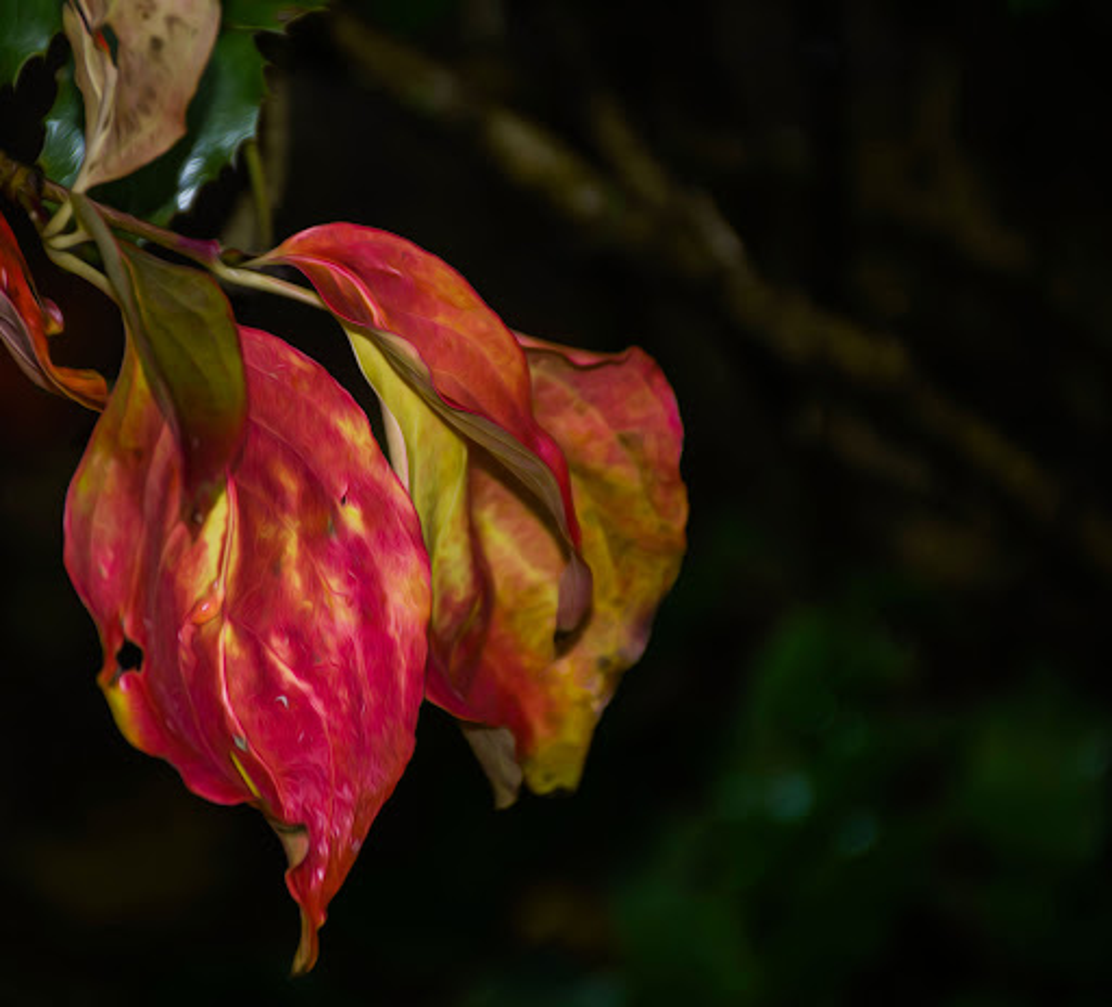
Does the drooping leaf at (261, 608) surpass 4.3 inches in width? No
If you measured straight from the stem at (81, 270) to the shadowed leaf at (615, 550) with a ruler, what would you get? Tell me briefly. 3.7 inches or so.
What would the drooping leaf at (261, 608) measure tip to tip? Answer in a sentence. It measures roughly 3.4 inches.
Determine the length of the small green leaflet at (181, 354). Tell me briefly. 1.6 inches end to end.
